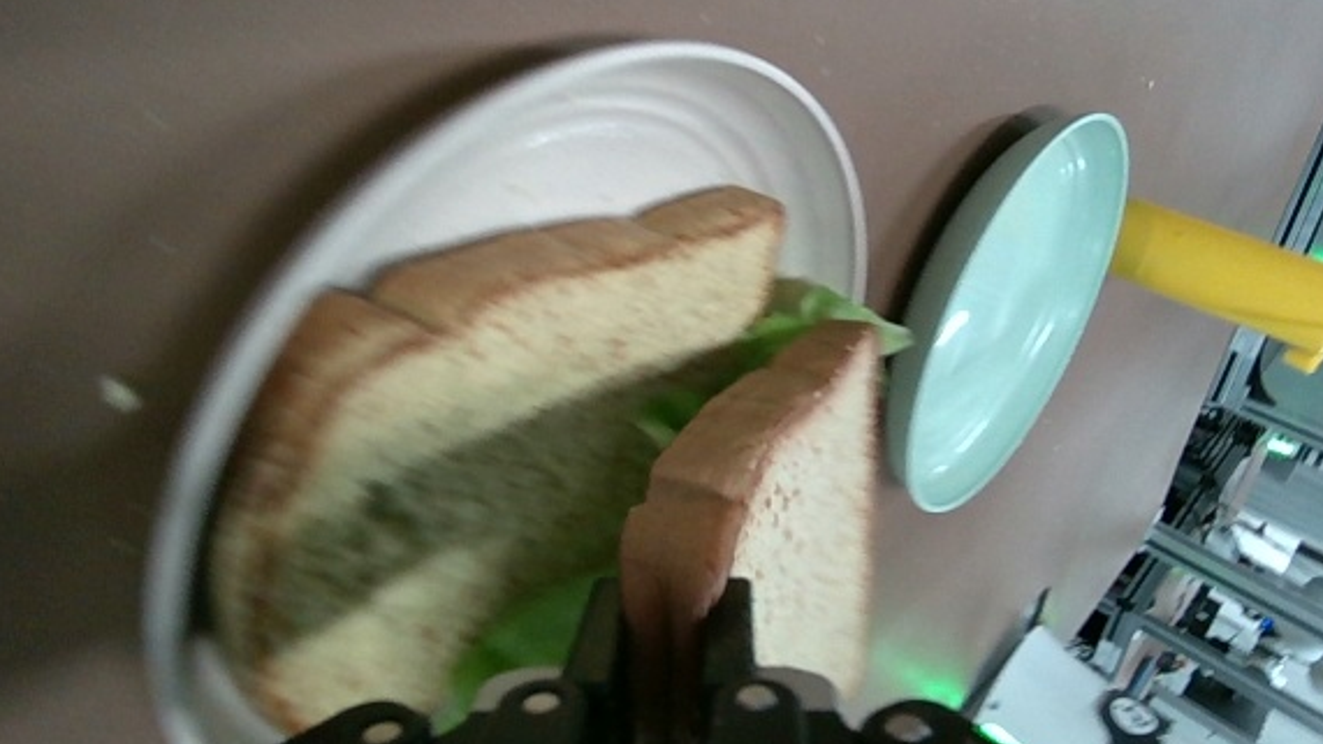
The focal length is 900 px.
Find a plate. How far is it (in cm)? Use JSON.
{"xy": [1004, 297], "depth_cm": 45.8}
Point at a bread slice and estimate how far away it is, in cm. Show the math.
Location: (443, 460)
Edges: (286, 729), (586, 220)
Span in pixels = √((586 − 286)² + (729 − 220)²) = 591 px
Actual span ≈ 12.1 cm
Depth = focal length × actual span / span in pixels = 900 × 12.1 / 591 = 18.4 cm
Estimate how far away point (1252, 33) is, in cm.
68.3
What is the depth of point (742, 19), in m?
0.23
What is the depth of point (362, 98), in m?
0.16
